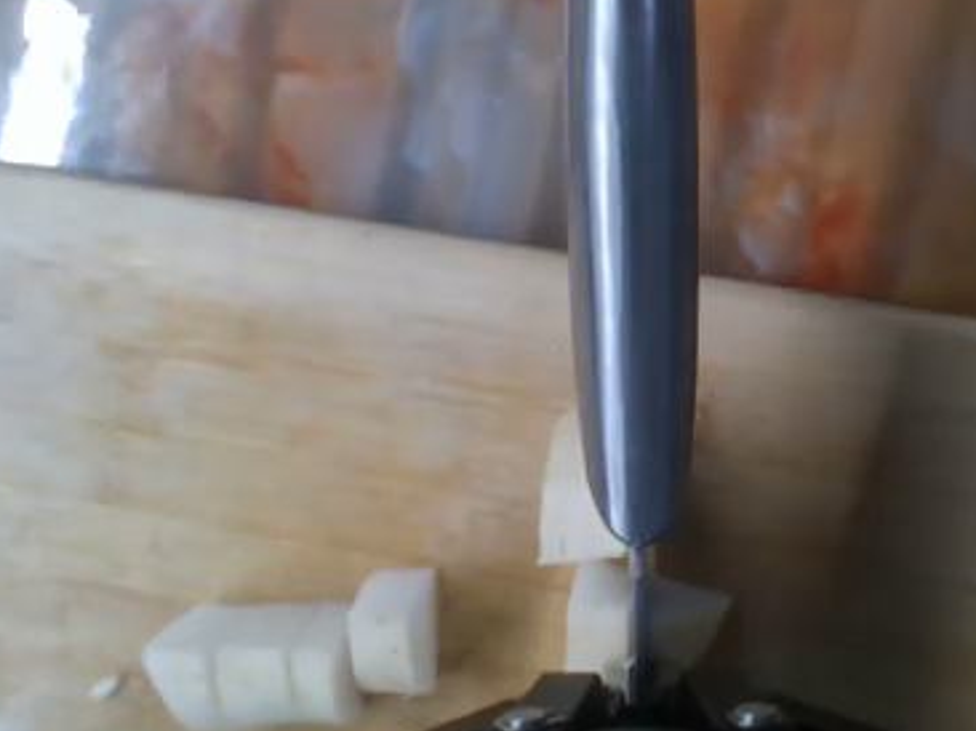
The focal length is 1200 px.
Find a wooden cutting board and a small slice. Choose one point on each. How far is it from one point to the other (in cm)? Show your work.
Wooden cutting board: at (236, 393), depth: about 28.9 cm
Small slice: at (396, 609), depth: about 26.4 cm
Gap across the image: about 6.4 cm
Depth gap = 28.9 - 26.4 = 2.5 cm
Distance = sqrt(gap across the image^2 + depth gap^2) = sqrt(6.4^2 + 2.5^2) = 6.9 cm
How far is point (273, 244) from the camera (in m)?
0.28
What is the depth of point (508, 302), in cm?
27.7
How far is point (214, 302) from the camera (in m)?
0.29
